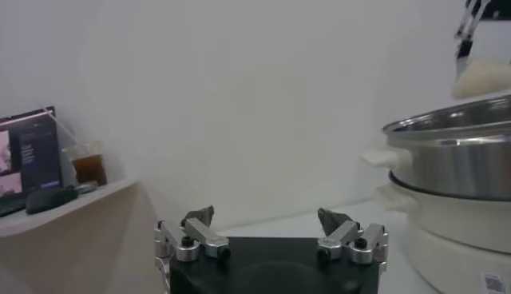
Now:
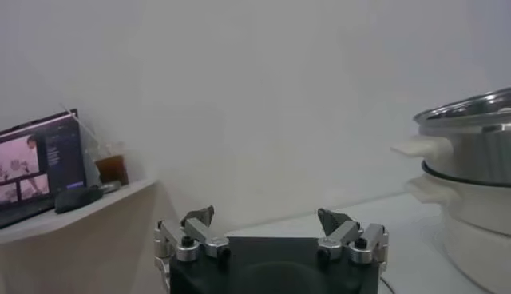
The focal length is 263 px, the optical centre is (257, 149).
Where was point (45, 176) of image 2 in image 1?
[18, 174]
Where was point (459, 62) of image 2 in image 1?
[431, 74]
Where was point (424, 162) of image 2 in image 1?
[391, 172]
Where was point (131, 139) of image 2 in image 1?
[110, 139]
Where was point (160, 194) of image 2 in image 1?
[140, 194]
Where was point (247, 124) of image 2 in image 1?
[228, 127]
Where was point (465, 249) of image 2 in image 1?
[424, 254]
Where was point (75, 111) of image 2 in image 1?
[52, 109]
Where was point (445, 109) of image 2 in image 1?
[412, 121]
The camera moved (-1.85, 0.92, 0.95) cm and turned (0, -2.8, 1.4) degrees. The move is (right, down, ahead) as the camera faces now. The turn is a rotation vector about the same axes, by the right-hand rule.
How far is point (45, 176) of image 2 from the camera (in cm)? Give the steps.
Same point in image 1: (18, 174)
Lens distortion: small
Corrected for the turn = (18, 174) rotated by (0, 2.8, -1.4) degrees = (41, 178)
Disparity in x = 41 - 45 = -4 px, too small to triangulate
Depth by eye ≈ 76.6 cm
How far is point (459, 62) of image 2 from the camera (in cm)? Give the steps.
Same point in image 1: (431, 74)
Lens distortion: small
Corrected for the turn = (431, 74) rotated by (0, 2.8, -1.4) degrees = (448, 67)
Disparity in x = 448 - 459 = -11 px
Pixels from centre = 448 - 257 = 191 px
Depth = (focal length * move right - pixels from centre * move ahead) / disparity = (263 * (-1.85) - 191 * 0.95) / (-11) = (-486.55 - 181.45) / (-11) = -668 / (-11) = 60.7 cm
